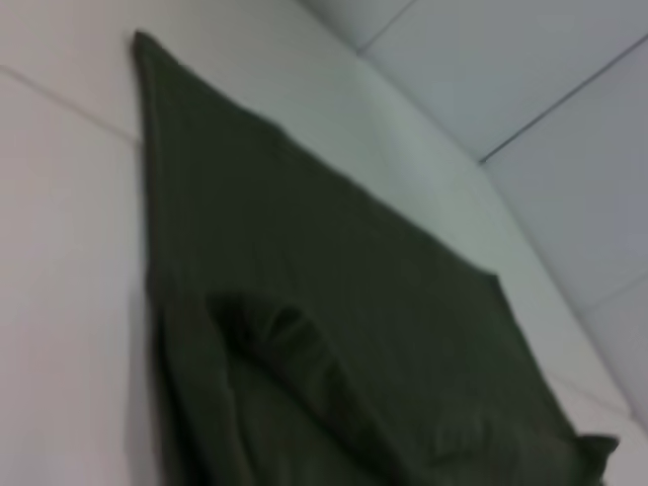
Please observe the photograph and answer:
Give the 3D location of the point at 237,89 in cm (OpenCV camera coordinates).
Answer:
(-6.7, -13.2, 52.1)

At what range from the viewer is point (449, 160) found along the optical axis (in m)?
0.99

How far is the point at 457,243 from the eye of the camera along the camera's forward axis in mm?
730

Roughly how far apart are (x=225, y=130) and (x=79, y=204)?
0.577ft

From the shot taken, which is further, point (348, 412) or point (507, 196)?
point (507, 196)

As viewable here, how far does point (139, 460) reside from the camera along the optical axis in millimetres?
231

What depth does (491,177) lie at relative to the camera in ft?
3.74

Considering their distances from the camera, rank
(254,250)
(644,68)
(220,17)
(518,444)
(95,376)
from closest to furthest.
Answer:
(95,376) → (254,250) → (518,444) → (220,17) → (644,68)

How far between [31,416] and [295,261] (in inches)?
8.65

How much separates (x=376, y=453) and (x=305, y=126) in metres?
0.34

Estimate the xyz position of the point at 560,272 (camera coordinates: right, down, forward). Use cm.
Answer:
(38.8, 4.3, 99.2)

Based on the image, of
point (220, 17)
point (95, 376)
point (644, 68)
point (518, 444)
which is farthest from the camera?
point (644, 68)

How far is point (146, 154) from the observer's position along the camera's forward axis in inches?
14.17

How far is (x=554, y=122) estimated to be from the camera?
3.583ft

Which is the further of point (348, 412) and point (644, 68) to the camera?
point (644, 68)

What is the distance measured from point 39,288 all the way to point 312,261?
210mm

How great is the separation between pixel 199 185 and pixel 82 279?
0.420 ft

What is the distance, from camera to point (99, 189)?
308 millimetres

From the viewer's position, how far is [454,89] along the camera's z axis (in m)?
1.05

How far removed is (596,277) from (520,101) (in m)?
0.34

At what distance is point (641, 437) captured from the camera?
0.81 metres

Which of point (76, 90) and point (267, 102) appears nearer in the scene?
point (76, 90)

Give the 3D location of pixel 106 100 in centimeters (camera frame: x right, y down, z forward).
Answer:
(-12.3, -8.5, 36.3)
